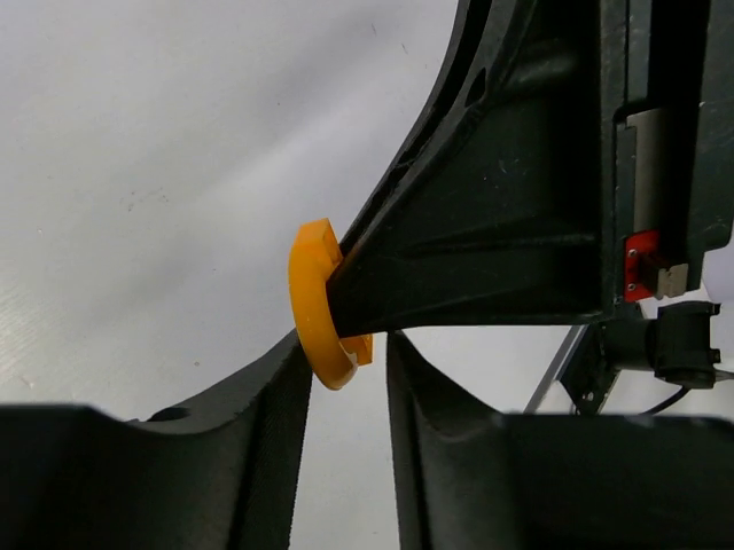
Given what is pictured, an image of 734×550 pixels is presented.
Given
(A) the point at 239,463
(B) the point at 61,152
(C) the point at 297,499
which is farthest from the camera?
(C) the point at 297,499

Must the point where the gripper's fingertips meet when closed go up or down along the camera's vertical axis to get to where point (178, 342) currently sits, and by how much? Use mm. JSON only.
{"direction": "down", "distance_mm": 25}

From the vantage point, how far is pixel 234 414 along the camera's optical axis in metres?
0.075

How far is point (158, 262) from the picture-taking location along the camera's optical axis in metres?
0.292

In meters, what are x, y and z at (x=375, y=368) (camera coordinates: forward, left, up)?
(0.378, -0.009, -0.076)

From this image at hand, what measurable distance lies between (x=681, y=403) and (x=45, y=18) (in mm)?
867

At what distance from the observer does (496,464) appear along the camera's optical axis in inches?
1.26

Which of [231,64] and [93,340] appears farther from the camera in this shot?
[231,64]

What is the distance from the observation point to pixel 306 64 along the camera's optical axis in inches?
14.51

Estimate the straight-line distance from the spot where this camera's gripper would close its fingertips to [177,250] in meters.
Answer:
0.195

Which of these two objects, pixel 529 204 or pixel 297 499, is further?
pixel 297 499

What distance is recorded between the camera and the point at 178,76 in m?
0.310

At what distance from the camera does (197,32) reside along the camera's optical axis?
320 millimetres

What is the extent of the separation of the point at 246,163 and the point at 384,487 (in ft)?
0.928

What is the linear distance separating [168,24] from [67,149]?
115 millimetres

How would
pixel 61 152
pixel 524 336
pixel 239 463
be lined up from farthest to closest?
1. pixel 524 336
2. pixel 61 152
3. pixel 239 463

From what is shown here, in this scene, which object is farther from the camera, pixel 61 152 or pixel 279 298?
pixel 279 298

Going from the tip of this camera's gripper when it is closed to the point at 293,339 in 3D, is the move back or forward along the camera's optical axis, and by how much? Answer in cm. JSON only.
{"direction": "back", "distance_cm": 2.2}

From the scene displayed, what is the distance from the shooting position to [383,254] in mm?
123

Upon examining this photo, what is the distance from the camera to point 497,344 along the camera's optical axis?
465mm

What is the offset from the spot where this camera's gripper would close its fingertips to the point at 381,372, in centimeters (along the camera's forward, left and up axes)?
(23.1, -1.9, -6.3)

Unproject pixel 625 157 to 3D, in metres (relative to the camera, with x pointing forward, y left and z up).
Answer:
(0.093, -0.055, 0.025)

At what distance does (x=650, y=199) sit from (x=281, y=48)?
335mm

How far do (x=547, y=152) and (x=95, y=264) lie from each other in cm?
26.7

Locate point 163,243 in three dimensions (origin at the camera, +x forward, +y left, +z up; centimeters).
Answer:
(29.5, 13.3, 2.3)

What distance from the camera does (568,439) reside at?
0.033 metres
